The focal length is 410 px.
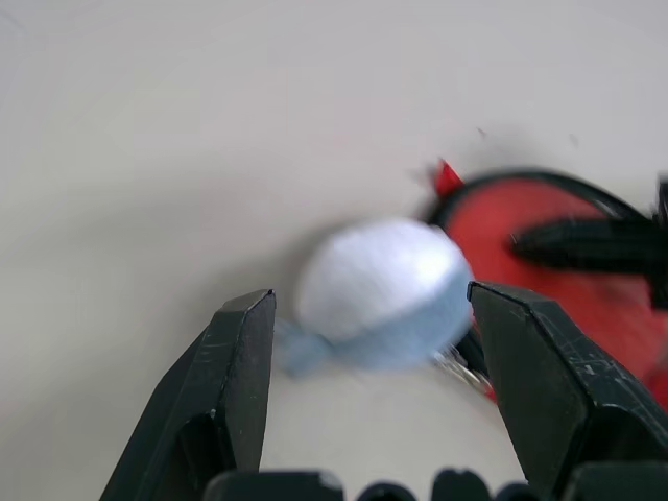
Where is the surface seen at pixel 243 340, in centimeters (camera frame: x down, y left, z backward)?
(1.6, 1.6, -7.4)

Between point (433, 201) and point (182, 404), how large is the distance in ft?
0.745

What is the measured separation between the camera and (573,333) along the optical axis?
72 mm

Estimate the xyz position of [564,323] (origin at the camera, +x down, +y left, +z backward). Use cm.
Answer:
(1.3, -4.2, -7.5)

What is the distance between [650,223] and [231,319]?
22.2 centimetres

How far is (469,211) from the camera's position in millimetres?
256

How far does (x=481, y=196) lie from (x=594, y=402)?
0.218 meters

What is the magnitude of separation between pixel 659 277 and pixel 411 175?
0.145 meters

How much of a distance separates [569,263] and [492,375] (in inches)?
6.70

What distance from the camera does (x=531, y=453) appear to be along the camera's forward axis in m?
0.073

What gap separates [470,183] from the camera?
0.877 ft

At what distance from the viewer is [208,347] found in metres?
0.072

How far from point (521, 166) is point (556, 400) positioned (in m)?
0.265

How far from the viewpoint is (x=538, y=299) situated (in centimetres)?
8.4

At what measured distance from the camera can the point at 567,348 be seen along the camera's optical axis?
0.069 meters

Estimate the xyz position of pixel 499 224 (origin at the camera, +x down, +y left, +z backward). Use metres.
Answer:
(-0.017, -0.104, -0.257)

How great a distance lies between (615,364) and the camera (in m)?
0.066

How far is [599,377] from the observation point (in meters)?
0.064
